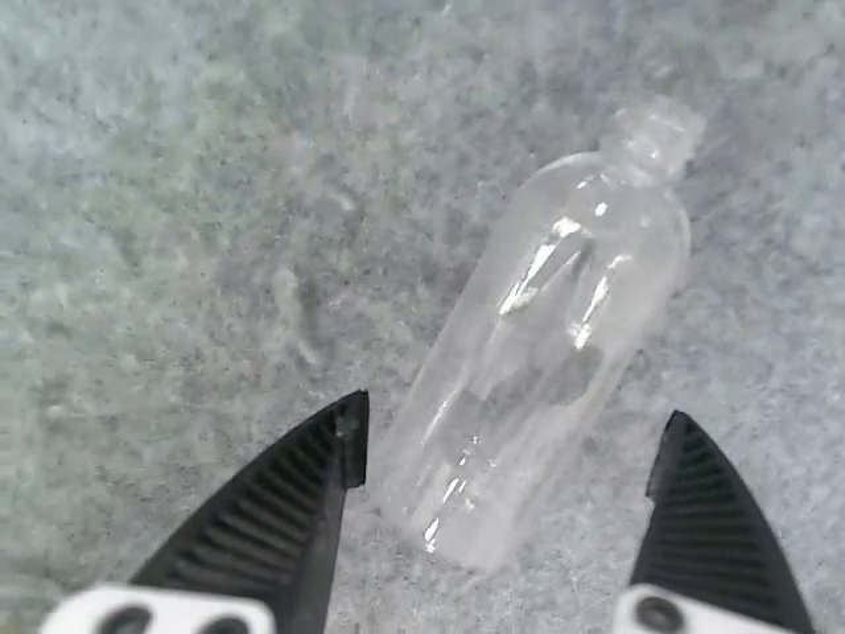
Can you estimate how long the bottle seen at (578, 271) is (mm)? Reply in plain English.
At its longest, the bottle seen at (578, 271) measures roughly 144 millimetres.
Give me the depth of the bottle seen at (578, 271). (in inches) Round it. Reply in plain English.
In this image, the depth of the bottle seen at (578, 271) is roughly 6 inches.
